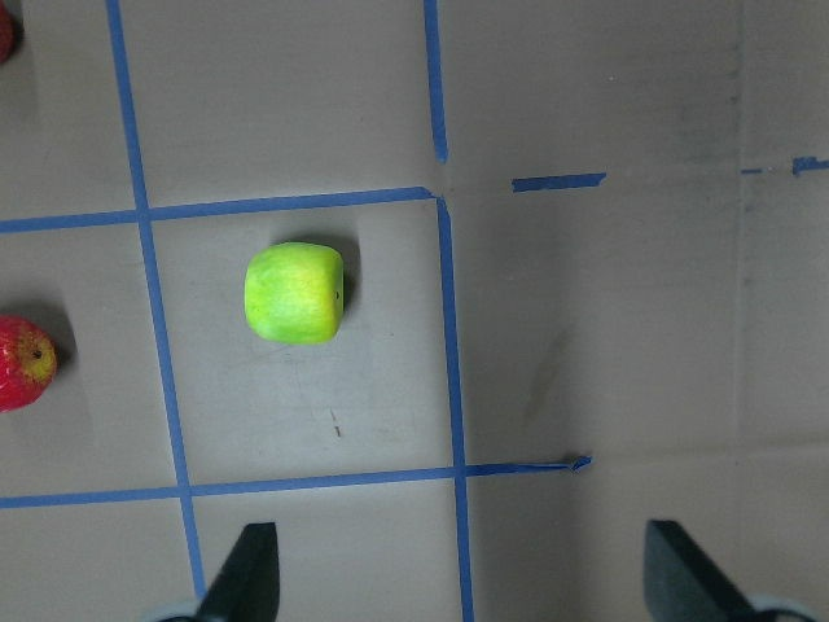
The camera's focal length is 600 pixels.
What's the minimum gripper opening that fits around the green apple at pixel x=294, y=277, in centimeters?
About 6.8 cm across.
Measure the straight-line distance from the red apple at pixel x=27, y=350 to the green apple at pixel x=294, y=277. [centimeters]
22.0 cm
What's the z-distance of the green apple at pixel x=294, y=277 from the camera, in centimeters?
Estimated at 41.5 cm.
